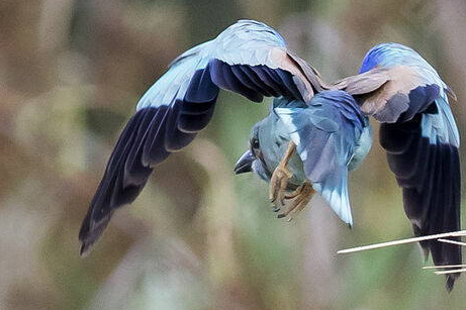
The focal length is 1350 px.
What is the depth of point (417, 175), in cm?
96.4
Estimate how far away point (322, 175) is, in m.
0.876
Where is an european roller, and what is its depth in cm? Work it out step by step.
Pixel: (300, 129)
Edge pixels: (130, 120), (458, 141)
Apparent size = √((458 − 130)² + (141 − 120)²) = 329 px
Actual size ≈ 23.0 cm
Distance from the camera = focal length × actual size ÷ apparent size = 1350 × 23.0 ÷ 329 = 94.4 cm
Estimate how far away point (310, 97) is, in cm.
91.7
